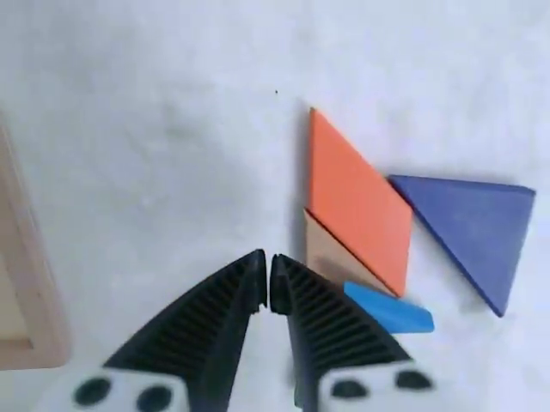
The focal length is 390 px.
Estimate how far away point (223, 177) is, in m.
0.14
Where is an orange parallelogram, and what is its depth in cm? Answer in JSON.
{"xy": [356, 207], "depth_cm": 13.0}
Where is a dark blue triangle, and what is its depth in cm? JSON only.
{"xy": [473, 224], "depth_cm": 13.0}
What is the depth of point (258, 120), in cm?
13.0
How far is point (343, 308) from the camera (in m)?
0.10
